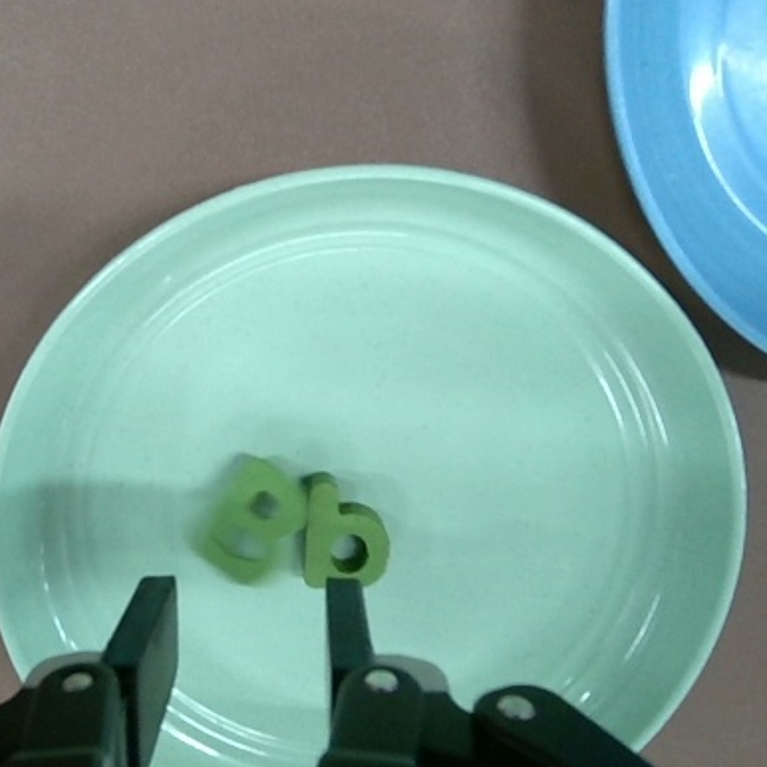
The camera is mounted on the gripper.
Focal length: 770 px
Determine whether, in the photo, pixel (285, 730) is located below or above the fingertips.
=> Below.
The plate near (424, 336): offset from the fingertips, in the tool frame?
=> Right by 45 mm, up by 64 mm and forward by 52 mm.
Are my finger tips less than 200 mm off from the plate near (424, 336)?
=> Yes.
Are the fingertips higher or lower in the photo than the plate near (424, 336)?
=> Lower.
